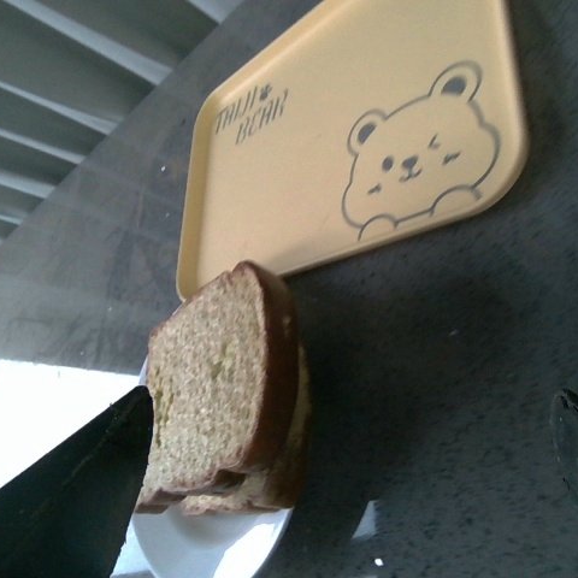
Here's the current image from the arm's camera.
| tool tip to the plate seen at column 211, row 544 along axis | 99mm. |
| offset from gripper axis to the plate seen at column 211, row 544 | Left by 70mm and down by 208mm. |
